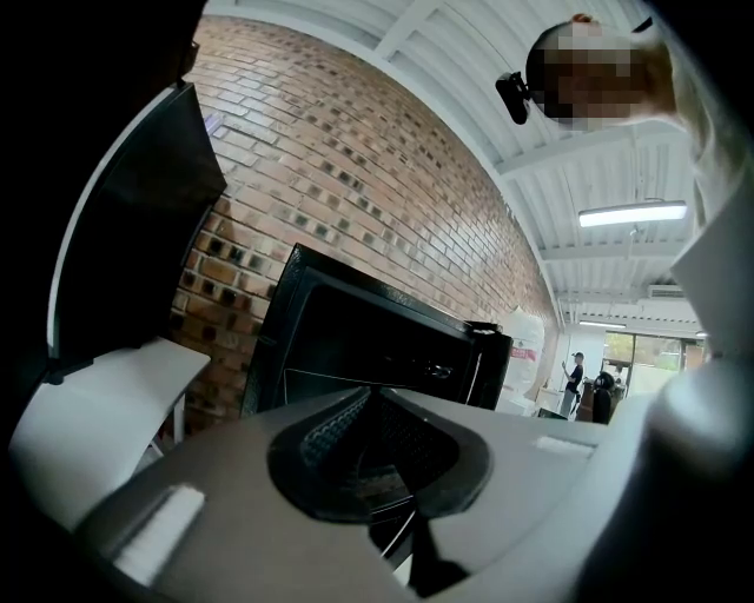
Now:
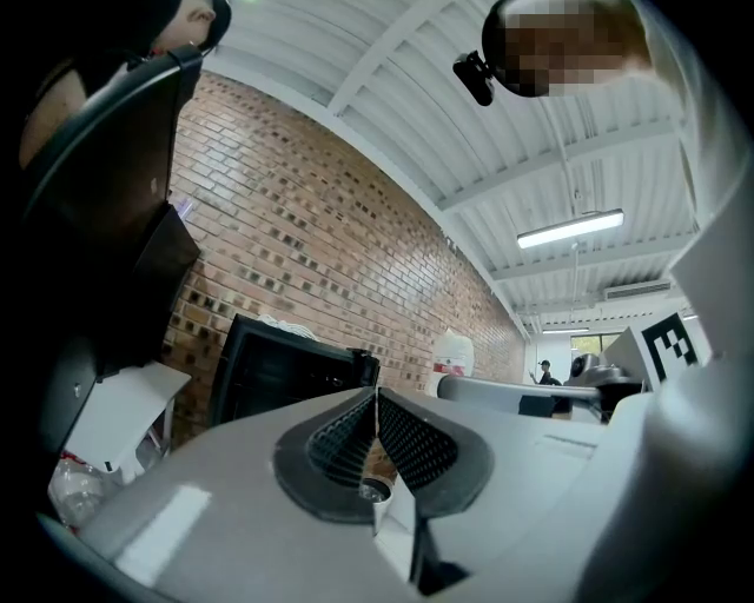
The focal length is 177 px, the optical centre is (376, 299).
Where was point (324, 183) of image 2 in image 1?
[383, 120]
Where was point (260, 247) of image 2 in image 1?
[309, 183]
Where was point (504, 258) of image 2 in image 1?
[556, 236]
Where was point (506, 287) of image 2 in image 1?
[551, 269]
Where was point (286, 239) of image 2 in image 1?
[342, 177]
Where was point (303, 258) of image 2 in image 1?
[363, 202]
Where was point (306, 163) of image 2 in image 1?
[361, 97]
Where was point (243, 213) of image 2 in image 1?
[285, 142]
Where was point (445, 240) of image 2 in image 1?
[505, 207]
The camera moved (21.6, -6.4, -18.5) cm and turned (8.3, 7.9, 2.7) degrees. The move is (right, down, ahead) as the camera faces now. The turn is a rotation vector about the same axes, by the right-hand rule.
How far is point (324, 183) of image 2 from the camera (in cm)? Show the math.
In image 1: (383, 120)
Lens distortion: too large to triangulate
Estimated depth ≈ 95.6 cm
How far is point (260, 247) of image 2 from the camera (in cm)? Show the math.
In image 1: (309, 183)
Lens distortion: too large to triangulate
Estimated depth ≈ 71.8 cm
